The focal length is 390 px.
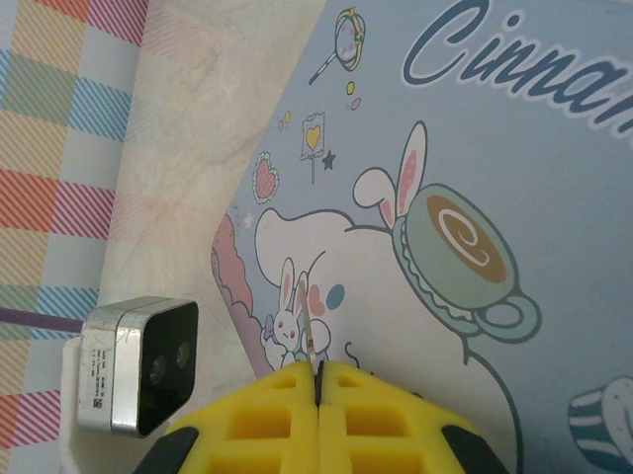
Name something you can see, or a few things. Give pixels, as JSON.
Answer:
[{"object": "key", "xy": [310, 341]}]

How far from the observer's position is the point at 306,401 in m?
0.07

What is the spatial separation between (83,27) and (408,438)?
79.4 centimetres

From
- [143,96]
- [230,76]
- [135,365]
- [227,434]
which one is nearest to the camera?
[227,434]

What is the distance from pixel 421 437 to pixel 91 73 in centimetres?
76.9

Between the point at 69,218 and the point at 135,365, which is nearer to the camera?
the point at 135,365

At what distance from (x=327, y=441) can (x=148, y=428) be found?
0.10 metres

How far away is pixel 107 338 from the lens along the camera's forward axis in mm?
129

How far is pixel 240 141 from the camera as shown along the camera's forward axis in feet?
1.05

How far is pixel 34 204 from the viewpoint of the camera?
0.61m

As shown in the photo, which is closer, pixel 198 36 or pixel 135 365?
pixel 135 365

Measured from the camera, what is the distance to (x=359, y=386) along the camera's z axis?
78mm

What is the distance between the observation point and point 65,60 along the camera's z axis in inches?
24.58

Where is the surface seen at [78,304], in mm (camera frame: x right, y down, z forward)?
(-400, 114, 660)

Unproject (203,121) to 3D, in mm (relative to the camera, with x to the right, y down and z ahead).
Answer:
(-109, -117, 389)

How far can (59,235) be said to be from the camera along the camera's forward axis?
2.087 ft

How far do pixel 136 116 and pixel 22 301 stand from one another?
34.7 centimetres

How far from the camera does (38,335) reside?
24.71 inches
